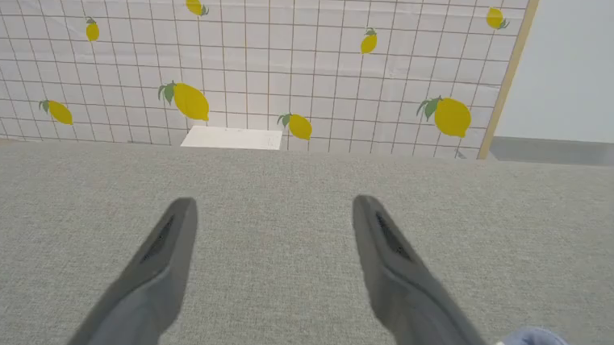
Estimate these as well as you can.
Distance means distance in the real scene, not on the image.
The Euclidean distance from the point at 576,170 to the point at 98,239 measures 443 millimetres.
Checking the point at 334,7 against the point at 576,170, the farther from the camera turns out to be the point at 334,7.
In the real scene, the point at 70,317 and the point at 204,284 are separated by 80 millimetres, point to point.
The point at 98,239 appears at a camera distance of 270 millimetres.
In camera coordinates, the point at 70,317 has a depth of 213 millimetres.
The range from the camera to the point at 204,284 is 243 millimetres.
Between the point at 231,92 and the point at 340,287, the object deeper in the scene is the point at 231,92.
